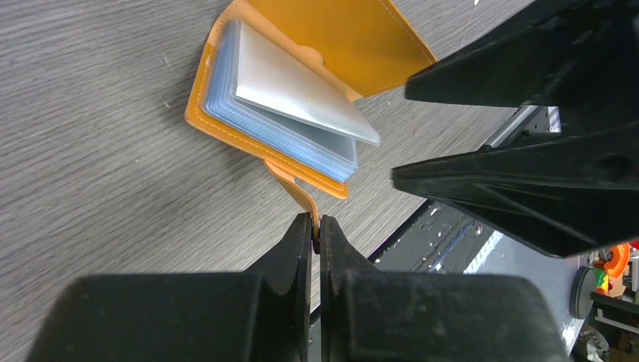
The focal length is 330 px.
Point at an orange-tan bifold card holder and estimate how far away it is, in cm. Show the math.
Pixel: (304, 56)
Edges: (212, 28), (379, 138)
Span in the image = √((379 − 212)² + (138 − 28)²) = 200 px
Actual span ≈ 11.1 cm
Depth = focal length × actual span ÷ span in the image = 330 × 11.1 ÷ 200 = 18.3 cm
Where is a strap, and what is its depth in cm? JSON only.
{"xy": [285, 177], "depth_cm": 16.8}
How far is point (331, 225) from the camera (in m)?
0.128
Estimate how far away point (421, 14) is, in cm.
29.3
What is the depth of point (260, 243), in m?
0.214
